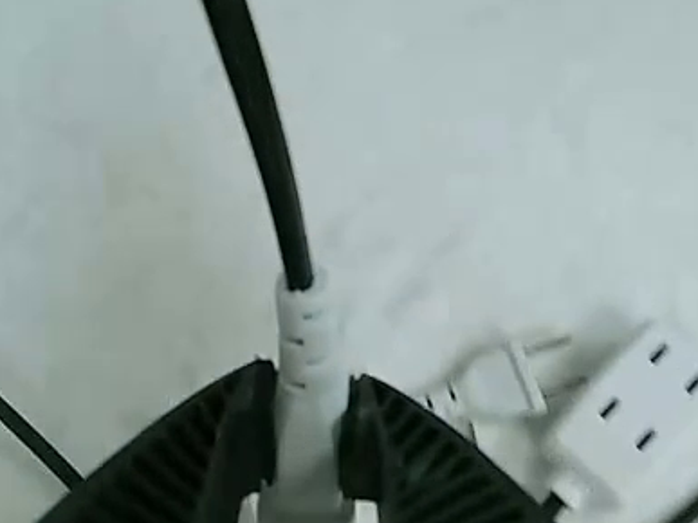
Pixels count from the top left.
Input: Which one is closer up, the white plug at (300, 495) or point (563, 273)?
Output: white plug at (300, 495)
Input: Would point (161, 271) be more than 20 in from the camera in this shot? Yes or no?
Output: No
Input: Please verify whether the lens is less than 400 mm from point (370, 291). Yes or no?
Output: Yes
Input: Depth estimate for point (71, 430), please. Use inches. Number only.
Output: 9.7
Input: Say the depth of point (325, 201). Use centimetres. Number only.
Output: 28.3
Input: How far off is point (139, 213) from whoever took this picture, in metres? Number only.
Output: 0.283
